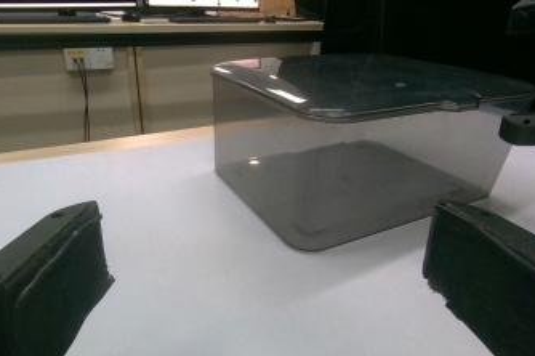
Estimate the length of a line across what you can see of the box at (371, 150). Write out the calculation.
Real size ≈ 25.2 cm
Edges: (214, 155), (507, 146)
Size in the image = √((507 − 214)² + (155 − 146)²) = 293 px
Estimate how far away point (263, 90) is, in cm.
23.9
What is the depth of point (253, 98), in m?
0.25
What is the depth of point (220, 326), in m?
0.19
